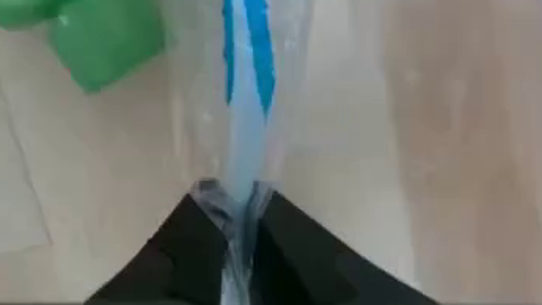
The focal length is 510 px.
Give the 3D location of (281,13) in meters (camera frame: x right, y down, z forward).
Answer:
(0.002, -0.030, 0.109)

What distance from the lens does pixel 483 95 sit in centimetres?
12.2

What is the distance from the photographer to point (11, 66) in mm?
110

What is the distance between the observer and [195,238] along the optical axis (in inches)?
3.02

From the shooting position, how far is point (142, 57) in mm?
96

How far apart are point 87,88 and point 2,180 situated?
1.59 inches

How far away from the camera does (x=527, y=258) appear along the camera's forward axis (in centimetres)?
13.5

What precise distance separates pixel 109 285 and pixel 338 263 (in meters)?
0.031

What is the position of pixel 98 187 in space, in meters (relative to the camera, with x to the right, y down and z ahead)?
(-0.042, 0.009, 0.120)

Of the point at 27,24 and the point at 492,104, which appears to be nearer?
the point at 27,24

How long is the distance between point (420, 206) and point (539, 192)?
2.7 centimetres

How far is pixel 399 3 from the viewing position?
0.373 feet

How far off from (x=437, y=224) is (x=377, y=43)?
4.6 cm

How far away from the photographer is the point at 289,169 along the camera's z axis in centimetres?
12.3

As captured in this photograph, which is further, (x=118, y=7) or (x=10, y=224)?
(x=10, y=224)

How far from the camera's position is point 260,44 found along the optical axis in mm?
99

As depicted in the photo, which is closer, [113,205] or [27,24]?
[27,24]

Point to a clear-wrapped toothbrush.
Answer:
(239, 3)
